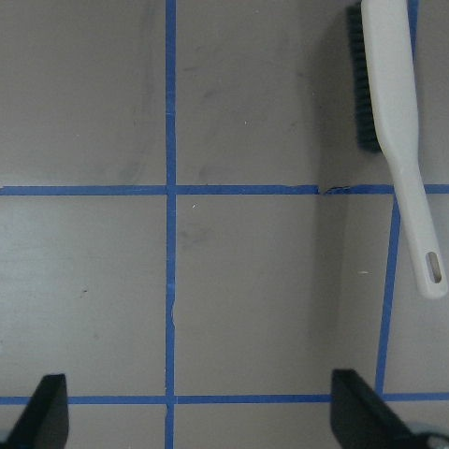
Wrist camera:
Q: Must the end effector translate rightward to align with the brush at pixel (398, 113)?
A: Yes.
Q: Give me the range from the camera to the brush at pixel (398, 113). Measure in centimeters.
A: That's 38.9cm.
Q: Which vertical way does the arm shift, in its camera's picture, to aim straight at the brush at pixel (398, 113)?
A: Move up in the image.
